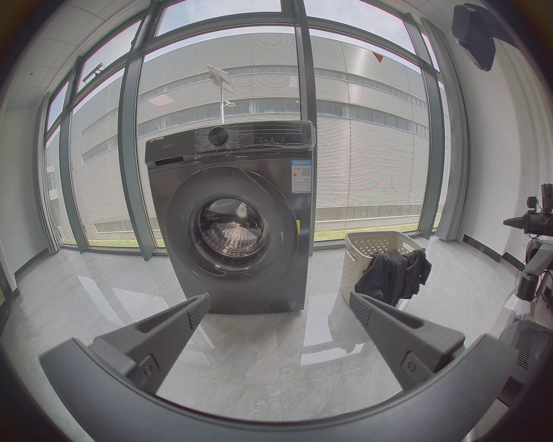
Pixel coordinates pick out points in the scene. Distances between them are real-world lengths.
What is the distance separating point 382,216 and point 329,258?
0.720m

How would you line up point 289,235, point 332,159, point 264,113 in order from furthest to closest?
point 332,159, point 264,113, point 289,235

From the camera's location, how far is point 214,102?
0.882 m

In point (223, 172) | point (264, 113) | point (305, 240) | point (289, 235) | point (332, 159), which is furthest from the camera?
point (332, 159)

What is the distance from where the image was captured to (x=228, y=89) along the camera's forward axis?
852 mm

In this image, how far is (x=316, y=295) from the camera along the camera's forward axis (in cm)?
79.2

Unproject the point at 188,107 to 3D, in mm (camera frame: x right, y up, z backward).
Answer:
(-676, 876, -872)

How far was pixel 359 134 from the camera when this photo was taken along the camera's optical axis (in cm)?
101.8

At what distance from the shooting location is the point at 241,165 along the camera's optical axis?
0.442 meters

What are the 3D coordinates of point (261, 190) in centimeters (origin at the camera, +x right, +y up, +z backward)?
(-4.5, 9.0, -44.1)

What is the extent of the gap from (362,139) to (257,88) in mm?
916

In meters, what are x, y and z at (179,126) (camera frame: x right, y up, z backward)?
(-0.750, 0.739, -0.919)

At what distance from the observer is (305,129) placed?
0.418m

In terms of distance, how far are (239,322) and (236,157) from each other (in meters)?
0.730

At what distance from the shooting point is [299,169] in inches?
18.16

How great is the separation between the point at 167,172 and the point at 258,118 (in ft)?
2.668

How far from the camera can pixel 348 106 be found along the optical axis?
0.931 meters

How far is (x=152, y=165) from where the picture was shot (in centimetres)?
41.5

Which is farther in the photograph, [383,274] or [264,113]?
[264,113]

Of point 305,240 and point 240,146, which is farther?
point 305,240

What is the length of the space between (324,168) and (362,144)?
40.7cm

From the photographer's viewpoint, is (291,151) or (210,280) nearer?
(291,151)

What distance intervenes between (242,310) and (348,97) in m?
1.621
